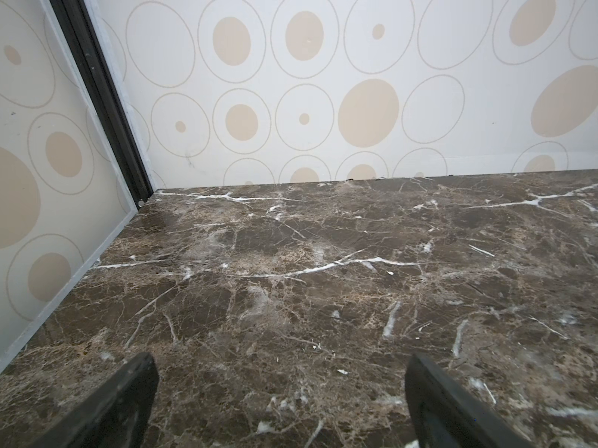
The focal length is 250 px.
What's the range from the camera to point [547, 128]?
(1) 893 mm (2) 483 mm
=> 2
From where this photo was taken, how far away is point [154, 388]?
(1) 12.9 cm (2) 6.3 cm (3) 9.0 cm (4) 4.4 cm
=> 3
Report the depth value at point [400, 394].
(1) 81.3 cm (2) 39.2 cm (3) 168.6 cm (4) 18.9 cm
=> 4
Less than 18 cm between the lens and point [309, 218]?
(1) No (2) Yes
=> 1
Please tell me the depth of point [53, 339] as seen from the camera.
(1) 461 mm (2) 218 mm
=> 2
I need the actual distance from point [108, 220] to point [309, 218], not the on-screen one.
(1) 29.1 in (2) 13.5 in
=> 2
